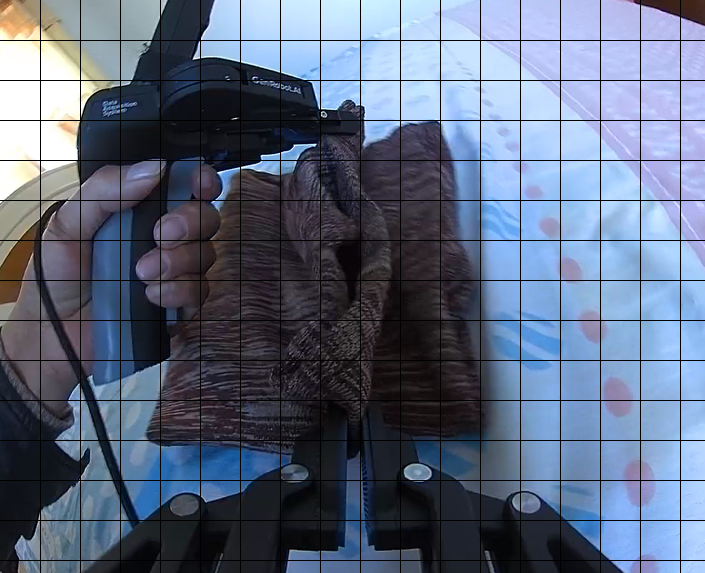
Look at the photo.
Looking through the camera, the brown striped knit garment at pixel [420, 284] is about 15.6cm away.
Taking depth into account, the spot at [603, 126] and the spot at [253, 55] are 224.2cm apart.
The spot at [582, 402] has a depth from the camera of 9.7cm.
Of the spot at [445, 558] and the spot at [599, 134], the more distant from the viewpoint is the spot at [599, 134].
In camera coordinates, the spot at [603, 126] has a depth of 18.0cm.
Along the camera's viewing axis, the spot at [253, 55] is 180.2cm out.
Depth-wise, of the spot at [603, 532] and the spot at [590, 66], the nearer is the spot at [603, 532].
